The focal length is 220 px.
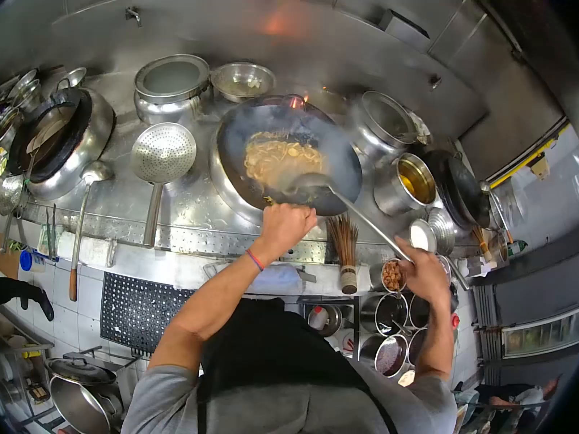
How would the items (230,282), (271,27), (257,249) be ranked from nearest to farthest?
1. (230,282)
2. (257,249)
3. (271,27)

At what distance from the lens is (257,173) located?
0.63 metres

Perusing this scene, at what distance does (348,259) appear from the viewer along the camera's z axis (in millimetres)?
682

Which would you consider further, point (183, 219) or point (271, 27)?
point (271, 27)

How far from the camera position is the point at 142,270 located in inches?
21.25

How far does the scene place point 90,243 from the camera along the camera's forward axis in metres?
0.47

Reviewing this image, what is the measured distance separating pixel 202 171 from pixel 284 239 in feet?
1.55

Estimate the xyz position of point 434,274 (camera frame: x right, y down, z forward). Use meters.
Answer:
(0.263, 0.105, 0.331)

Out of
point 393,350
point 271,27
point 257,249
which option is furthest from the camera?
point 271,27

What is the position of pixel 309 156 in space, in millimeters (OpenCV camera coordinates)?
(65, -195, 704)

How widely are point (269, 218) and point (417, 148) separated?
1.09 metres

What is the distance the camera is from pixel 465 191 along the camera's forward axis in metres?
0.97

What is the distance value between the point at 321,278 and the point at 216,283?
1.219 ft

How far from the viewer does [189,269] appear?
568 mm

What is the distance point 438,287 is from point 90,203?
1024mm

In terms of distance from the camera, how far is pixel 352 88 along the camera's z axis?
42.40 inches

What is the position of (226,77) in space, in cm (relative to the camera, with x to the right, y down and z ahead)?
(-28.5, -65.0, 85.9)

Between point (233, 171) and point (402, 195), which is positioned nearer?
point (233, 171)

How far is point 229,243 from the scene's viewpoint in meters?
0.69

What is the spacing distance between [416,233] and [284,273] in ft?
1.80

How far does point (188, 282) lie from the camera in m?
0.56

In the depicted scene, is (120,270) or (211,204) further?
(211,204)

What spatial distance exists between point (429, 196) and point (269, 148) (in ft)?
2.20
